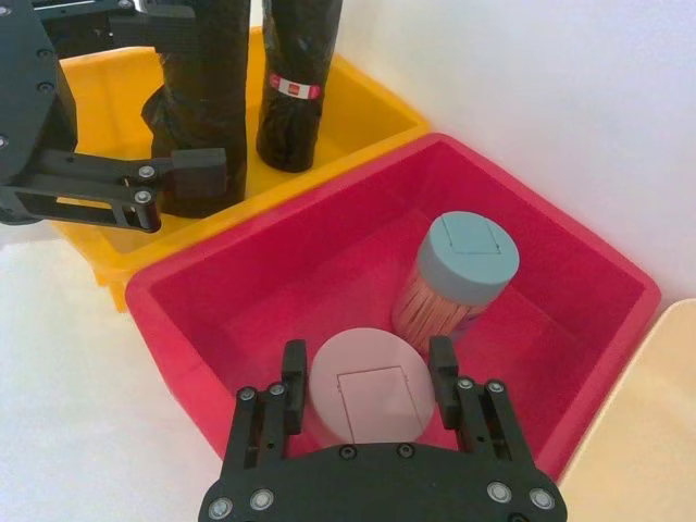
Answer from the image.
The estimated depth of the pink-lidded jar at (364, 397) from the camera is 145 millimeters.
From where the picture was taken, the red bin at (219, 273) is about 214 millimeters away.
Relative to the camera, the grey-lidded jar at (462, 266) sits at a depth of 208 millimeters.
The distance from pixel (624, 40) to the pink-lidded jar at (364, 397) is 234 millimeters.
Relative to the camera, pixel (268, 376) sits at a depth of 239 millimeters.
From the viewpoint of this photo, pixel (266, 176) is 341 millimeters away.
